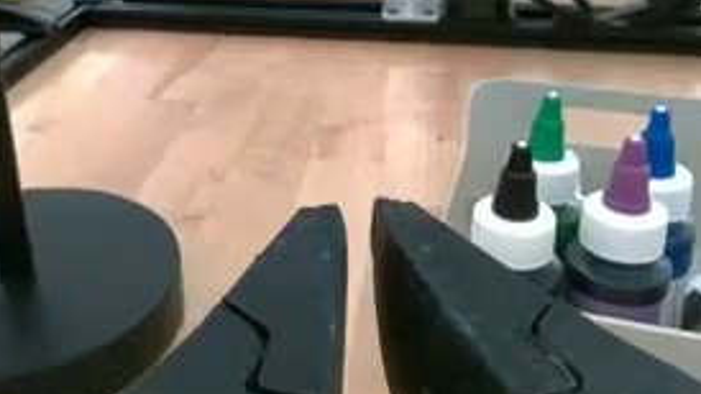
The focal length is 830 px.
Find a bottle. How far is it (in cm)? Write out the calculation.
Pixel: (615, 259)
Edge pixels: (582, 230), (666, 230)
Size in pixels = 666 - 582 = 84 px
True size ≈ 2.6 cm
Depth = focal length · true size / size in pixels = 830 · 2.6 / 84 = 25.7 cm
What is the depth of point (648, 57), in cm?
68.0
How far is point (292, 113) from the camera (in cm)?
59.4
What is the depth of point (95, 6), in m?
0.792
